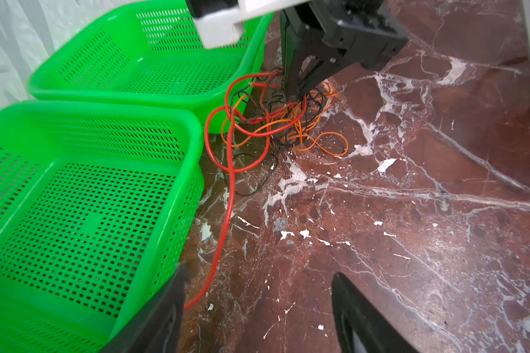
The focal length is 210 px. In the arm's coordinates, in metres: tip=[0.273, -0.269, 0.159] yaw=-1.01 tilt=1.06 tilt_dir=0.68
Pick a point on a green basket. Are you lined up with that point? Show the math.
Green basket: at (81, 178)
Going straight down, the gripper lands at: (287, 301)
Gap right in the picture ≈ -0.323 m
Gap up in the picture ≈ 0.167 m
Picture right, in the arm's axes = (cos(yaw), sin(yaw)) = (cos(-1.01), sin(-1.01)) = (0.532, -0.847)
Picture up, in the arm's axes = (-sin(yaw), cos(yaw)) = (0.847, 0.532)
Move = gap right × picture right + gap up × picture up = -0.323 × (0.532, -0.847) + 0.167 × (0.847, 0.532) = (-0.030, 0.362) m
Goal = tip + move = (0.273, -0.269) + (-0.030, 0.362) = (0.243, 0.093) m
Distance to move = √((-0.030)² + 0.362²) = 0.363 m
Lined up (within 0.02 m)? 0.363 ≥ 0.02, so no
